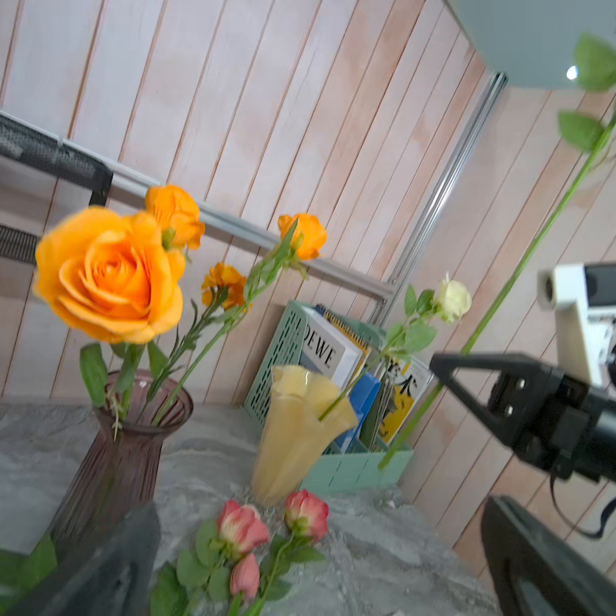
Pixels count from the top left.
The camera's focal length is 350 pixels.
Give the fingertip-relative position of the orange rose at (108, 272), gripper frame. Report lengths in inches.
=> The fingertips need to go 4.7 inches to the left, 0.8 inches up and 4.8 inches forward.
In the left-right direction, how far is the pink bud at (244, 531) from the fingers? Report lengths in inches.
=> 4.0 inches to the left, roughly.
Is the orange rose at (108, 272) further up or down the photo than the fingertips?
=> The orange rose at (108, 272) is further up in the photo.
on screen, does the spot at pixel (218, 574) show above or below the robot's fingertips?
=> In the image, the spot at pixel (218, 574) is below the robot's fingertips.
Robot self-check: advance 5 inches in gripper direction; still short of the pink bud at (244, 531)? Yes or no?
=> Yes
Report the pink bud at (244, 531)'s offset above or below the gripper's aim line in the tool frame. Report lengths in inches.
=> The pink bud at (244, 531) is 14.4 inches down.
